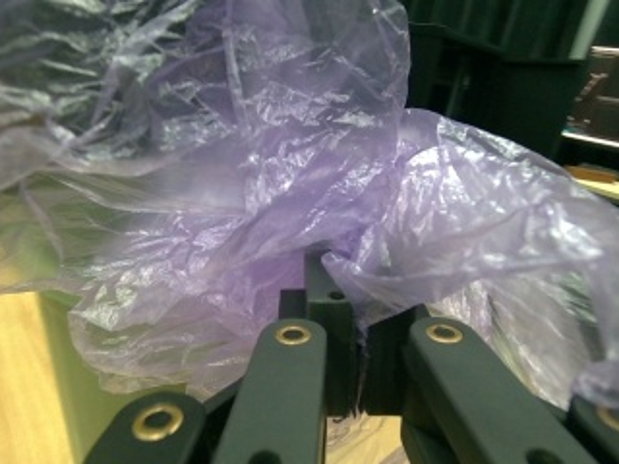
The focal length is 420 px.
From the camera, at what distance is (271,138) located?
0.126 m

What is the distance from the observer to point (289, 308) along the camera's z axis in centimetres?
8.7

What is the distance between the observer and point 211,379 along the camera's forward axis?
0.383 ft

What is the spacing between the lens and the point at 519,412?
53 mm

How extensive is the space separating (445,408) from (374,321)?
26 mm

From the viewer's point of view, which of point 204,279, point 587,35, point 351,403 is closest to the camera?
point 351,403

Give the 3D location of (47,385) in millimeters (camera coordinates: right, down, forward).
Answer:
(-239, 140, 379)

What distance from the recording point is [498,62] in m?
1.840

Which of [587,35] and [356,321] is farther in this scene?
[587,35]

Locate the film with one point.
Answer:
(217,194)

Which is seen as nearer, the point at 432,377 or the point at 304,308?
the point at 432,377

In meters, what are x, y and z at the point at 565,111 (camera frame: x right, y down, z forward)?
(0.887, -0.419, 1.453)

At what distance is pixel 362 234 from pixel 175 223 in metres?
0.054

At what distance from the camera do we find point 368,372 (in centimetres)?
8.2

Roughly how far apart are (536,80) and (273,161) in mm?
1818

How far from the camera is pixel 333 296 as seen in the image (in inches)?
3.24

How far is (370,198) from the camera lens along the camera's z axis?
121mm

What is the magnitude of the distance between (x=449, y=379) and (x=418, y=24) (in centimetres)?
168.2
